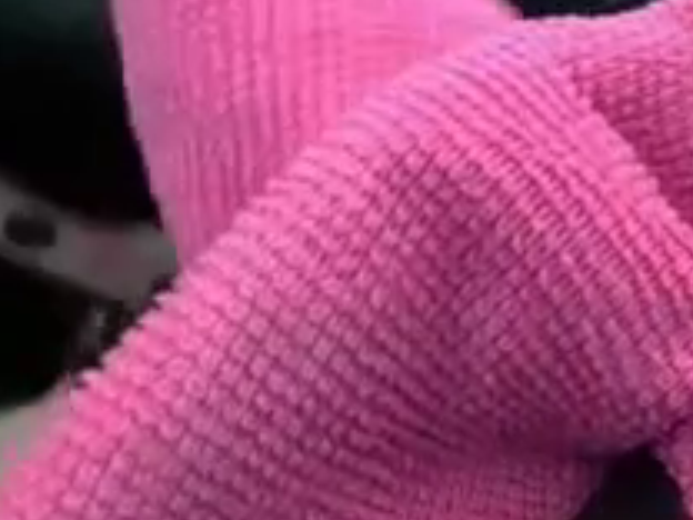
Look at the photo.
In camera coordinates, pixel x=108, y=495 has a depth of 82 mm.
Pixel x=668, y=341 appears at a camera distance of 86 mm.
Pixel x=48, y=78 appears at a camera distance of 156 mm.
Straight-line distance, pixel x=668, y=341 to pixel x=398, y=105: 29 mm.
